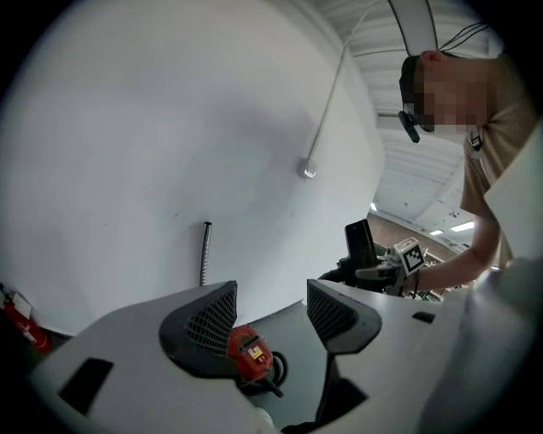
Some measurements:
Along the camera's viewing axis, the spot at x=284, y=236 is 77 cm out.
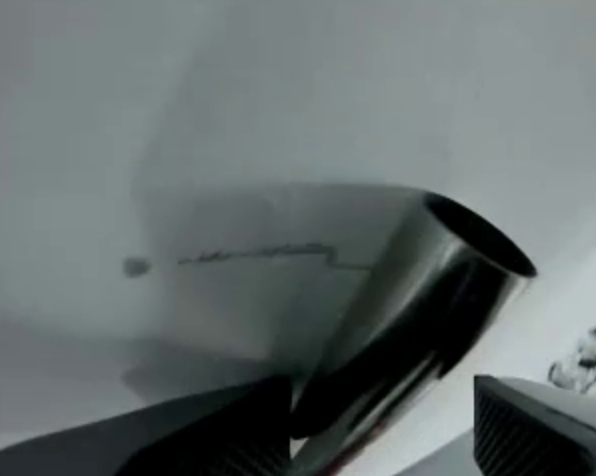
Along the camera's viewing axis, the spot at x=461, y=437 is 108 cm out.
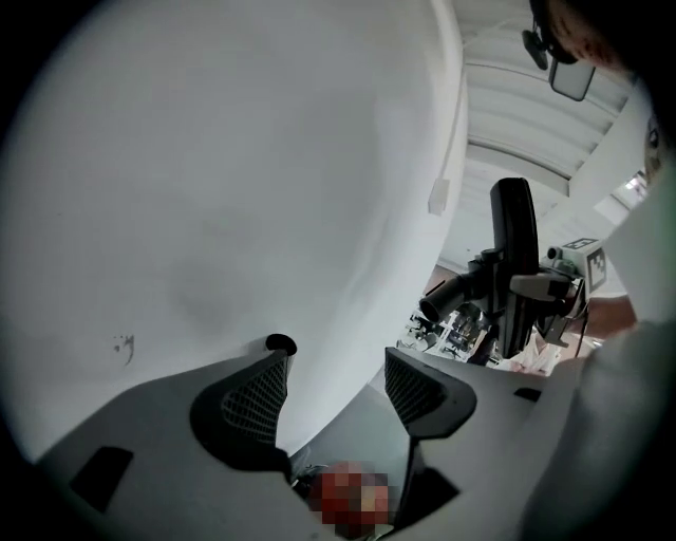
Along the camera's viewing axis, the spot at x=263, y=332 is 13 cm out.
